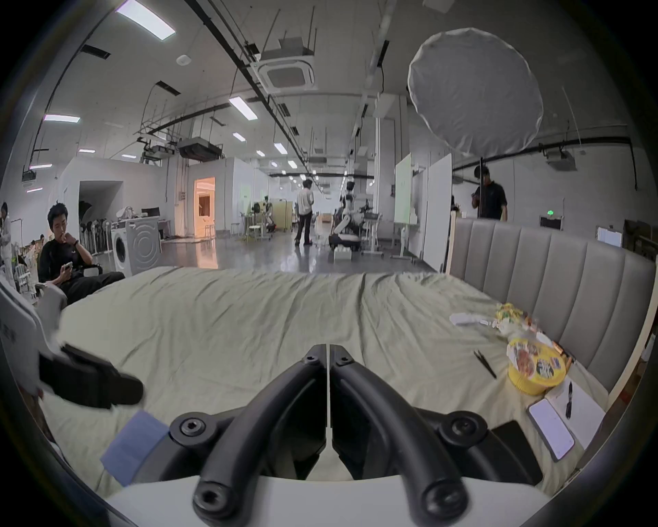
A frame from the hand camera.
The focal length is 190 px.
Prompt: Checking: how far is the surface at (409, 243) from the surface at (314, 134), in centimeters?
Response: 608.3 cm

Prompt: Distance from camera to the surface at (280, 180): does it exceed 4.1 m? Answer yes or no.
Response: yes

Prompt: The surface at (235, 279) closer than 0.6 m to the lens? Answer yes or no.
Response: no

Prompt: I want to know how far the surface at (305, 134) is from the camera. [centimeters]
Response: 685.3 cm

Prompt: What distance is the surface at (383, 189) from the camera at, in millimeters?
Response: 5606 mm

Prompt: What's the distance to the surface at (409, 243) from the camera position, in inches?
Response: 163.1 in

